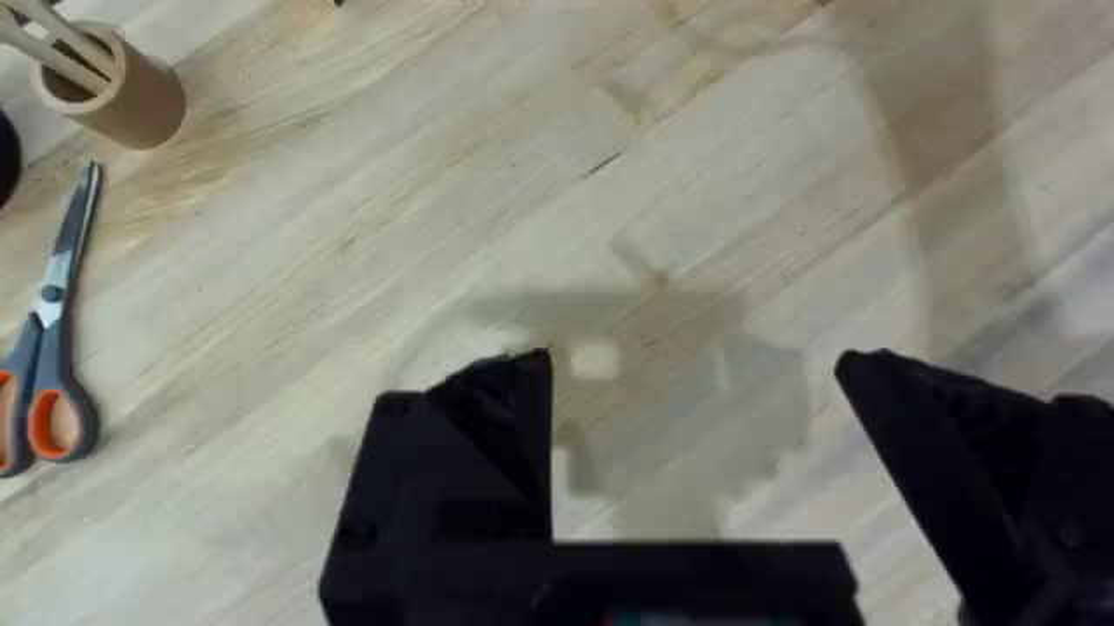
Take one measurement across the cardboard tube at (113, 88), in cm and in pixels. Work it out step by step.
Real size ≈ 5.4 cm
Edge pixels: (87, 126), (138, 53)
Size in the image = √((138 - 87)² + (126 - 53)²) = 89 px
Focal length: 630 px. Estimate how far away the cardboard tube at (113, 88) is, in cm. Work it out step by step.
Depth = focal length · real size / size in the image = 630 · 5.4 / 89 = 38.2 cm
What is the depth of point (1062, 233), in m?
0.406
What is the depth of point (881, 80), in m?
0.419
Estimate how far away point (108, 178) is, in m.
0.430
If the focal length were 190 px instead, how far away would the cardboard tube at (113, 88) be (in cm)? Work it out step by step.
Depth = focal length · real size / size in the image = 190 · 5.4 / 89 = 11.5 cm
